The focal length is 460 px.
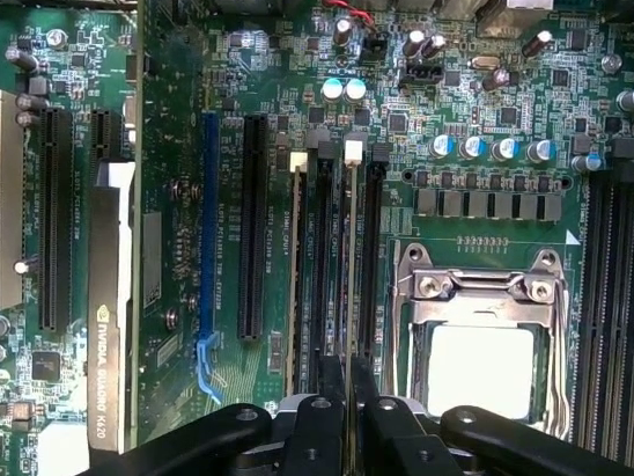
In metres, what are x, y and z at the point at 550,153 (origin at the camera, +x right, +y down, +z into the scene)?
(0.094, -0.034, 0.183)

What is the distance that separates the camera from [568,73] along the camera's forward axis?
0.616ft

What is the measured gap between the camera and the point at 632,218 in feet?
0.625

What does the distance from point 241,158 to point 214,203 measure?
0.071ft

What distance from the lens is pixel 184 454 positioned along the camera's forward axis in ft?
0.282

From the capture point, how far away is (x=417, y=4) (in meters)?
0.176

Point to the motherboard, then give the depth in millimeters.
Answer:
[495, 100], 188 millimeters

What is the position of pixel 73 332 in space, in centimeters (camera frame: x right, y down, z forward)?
(-10.3, 4.0, 19.1)

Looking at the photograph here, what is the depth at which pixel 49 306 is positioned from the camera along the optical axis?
0.183 meters

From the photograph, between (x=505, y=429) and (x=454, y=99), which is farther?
(x=454, y=99)

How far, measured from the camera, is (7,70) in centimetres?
18.3

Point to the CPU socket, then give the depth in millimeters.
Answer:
(483, 343), 187 millimeters

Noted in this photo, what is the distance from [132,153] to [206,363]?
9.1 cm

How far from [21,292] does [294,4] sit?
0.537 feet

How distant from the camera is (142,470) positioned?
0.261 feet

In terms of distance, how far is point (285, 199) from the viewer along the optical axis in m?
0.188

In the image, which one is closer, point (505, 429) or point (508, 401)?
point (505, 429)

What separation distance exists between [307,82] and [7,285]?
145 millimetres
